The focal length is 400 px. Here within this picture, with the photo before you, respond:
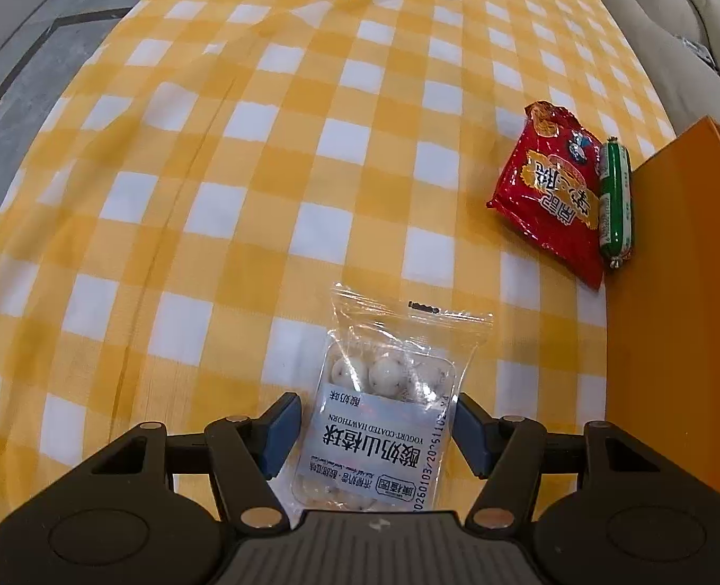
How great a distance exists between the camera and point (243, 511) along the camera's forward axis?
60mm

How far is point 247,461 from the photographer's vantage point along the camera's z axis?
0.08 meters

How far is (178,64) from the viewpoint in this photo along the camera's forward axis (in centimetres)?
21.6

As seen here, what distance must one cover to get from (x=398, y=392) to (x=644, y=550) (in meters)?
0.10

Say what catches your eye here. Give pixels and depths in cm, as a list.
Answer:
- green sausage stick (616, 204): 19.6 cm
- yellow checked tablecloth (272, 167): 20.1 cm
- orange box (685, 326): 14.8 cm
- red snack bag (552, 194): 20.5 cm

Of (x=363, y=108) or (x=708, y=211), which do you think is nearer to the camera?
(x=708, y=211)

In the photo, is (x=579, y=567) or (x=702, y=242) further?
(x=702, y=242)

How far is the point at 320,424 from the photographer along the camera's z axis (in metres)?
0.13

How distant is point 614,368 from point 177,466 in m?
0.23

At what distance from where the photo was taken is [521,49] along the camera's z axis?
0.29 meters

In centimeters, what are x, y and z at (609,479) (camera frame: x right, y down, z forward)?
(4.9, 3.7, 6.1)

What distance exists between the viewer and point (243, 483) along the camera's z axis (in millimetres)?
69

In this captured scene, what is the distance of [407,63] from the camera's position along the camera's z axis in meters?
0.25

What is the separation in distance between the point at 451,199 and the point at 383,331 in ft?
0.35

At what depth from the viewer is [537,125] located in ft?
0.71

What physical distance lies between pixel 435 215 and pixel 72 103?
0.25m

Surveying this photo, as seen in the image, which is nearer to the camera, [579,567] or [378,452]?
[579,567]

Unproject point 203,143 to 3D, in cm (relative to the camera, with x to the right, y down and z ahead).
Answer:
(-8.8, -8.4, 19.8)
